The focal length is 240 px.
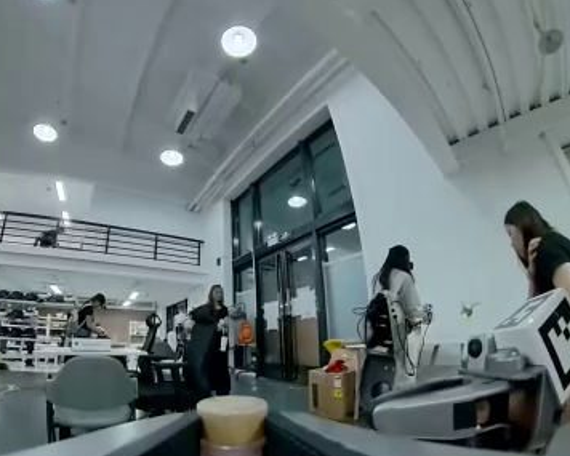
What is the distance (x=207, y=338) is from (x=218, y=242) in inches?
183.28

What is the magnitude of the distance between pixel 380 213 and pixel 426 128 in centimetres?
126.5

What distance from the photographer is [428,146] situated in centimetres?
225.0

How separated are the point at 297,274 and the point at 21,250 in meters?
5.71

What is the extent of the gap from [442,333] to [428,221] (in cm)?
119.6

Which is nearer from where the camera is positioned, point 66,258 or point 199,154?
point 66,258

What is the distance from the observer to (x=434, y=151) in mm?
2319

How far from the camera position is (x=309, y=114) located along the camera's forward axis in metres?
4.76

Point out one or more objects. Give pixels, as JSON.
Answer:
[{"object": "tan cap", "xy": [234, 421]}]

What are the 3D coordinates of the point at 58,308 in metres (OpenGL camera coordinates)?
(-5.043, -1.495, -3.752)

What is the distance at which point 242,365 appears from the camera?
4.82 m

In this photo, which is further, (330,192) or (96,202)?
(96,202)

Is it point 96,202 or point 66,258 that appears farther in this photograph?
point 96,202

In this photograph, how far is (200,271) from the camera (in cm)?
598.5

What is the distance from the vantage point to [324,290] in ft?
13.13

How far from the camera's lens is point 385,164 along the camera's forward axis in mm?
3251

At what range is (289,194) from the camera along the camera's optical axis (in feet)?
17.37

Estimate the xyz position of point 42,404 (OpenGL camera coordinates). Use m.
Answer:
(-2.697, -1.811, -1.356)
